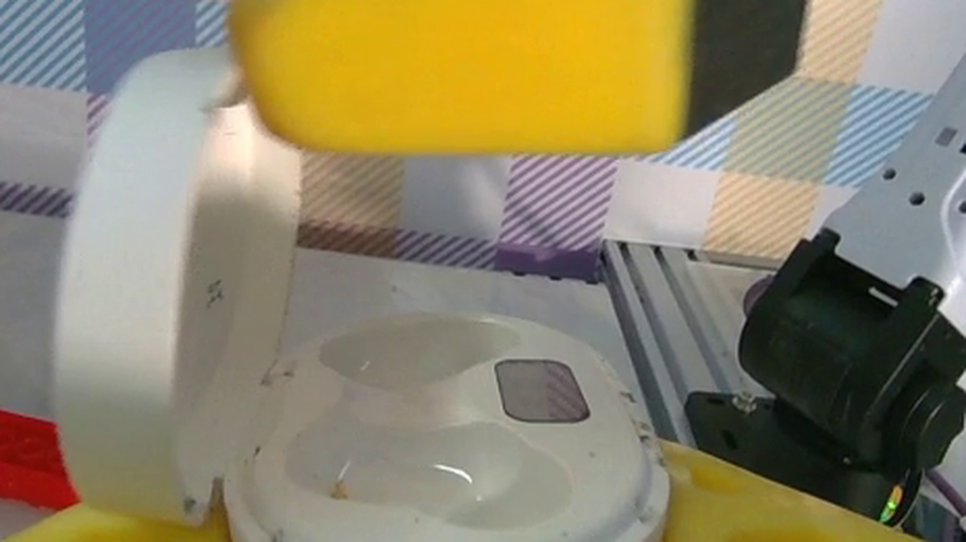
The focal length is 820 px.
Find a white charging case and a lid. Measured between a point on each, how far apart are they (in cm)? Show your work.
White charging case: pixel (445, 486), depth ≈ 6.6 cm
Lid: pixel (165, 279), depth ≈ 5.8 cm
Difference across the image ≈ 2.7 cm
Depth difference = 6.6 − 5.8 = 0.8 cm
Distance = √(difference across the image² + depth difference²) = √(2.7² + 0.8²) = 2.8 cm
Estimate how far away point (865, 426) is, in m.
0.325
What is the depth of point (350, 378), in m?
0.079
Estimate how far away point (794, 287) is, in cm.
35.9
